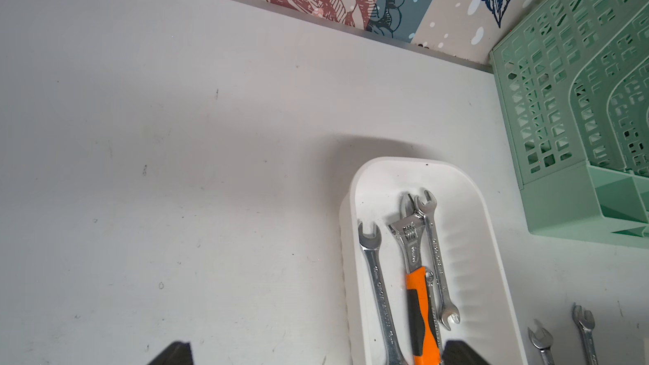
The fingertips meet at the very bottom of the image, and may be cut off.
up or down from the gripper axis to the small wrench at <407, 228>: down
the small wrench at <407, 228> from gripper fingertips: 270 mm
